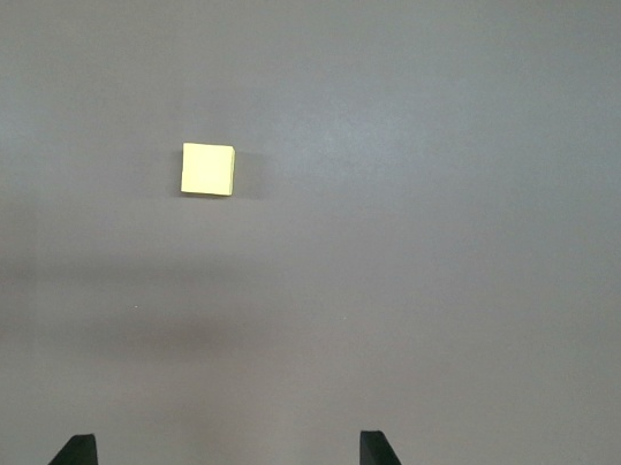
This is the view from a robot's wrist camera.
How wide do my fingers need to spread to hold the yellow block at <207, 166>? ~6.2 centimeters.
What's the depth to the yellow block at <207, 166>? ~55.9 centimeters.
